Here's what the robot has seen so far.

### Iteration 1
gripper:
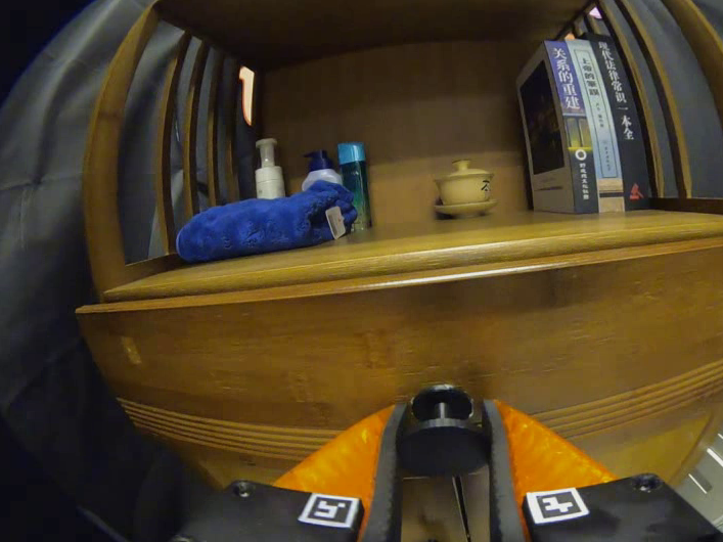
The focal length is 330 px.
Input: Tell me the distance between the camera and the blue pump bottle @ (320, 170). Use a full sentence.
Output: In camera coordinates, the blue pump bottle @ (320, 170) has a depth of 0.514 meters.
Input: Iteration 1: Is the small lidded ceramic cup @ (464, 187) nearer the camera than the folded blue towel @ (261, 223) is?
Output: nope
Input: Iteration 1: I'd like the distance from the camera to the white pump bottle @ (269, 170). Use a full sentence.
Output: Judging by eye, the white pump bottle @ (269, 170) is 0.525 meters from the camera.

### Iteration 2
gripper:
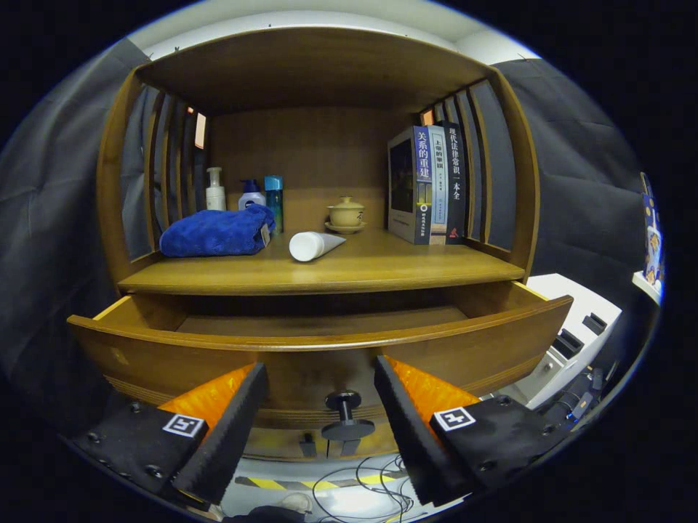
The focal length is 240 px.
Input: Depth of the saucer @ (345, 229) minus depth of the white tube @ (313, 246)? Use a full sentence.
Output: The saucer @ (345, 229) is more remote from the camera than the white tube @ (313, 246) by 0.215 meters.
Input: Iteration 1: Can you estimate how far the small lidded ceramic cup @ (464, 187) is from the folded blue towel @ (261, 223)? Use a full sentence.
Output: A straight line from the folded blue towel @ (261, 223) to the small lidded ceramic cup @ (464, 187) would be 0.284 meters long.
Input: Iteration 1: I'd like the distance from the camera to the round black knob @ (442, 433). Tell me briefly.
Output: The depth of the round black knob @ (442, 433) is 0.114 meters.
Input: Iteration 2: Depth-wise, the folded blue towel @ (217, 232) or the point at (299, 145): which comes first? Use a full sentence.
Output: Of the folded blue towel @ (217, 232) and the point at (299, 145), the one in front from the camera's view is the folded blue towel @ (217, 232).
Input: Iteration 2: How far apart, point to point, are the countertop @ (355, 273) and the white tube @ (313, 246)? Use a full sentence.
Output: A string stretched from the countertop @ (355, 273) to the white tube @ (313, 246) would measure 0.077 meters.
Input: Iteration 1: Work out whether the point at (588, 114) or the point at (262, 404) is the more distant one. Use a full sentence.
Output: Comparing how far the point at (588, 114) and the point at (262, 404) are from the camera, the farther is the point at (588, 114).
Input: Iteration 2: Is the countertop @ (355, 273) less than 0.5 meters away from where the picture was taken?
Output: yep
